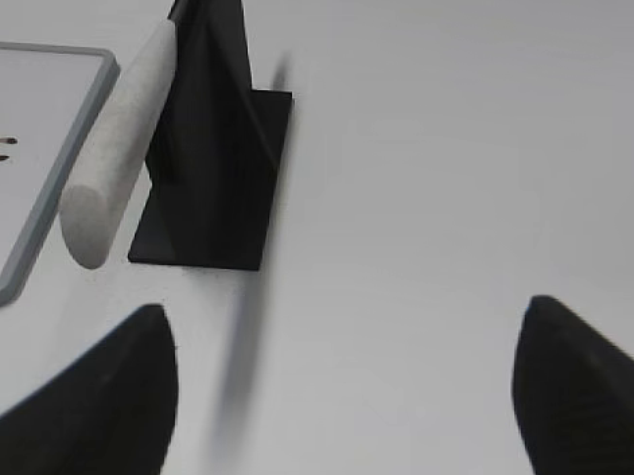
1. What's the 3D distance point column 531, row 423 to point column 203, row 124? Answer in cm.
Approximately 28.0 centimeters.
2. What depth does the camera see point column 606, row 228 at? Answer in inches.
16.2 inches.
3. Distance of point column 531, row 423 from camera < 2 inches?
No
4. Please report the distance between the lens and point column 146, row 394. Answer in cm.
Looks like 10.5 centimeters.
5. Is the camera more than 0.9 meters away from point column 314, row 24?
No
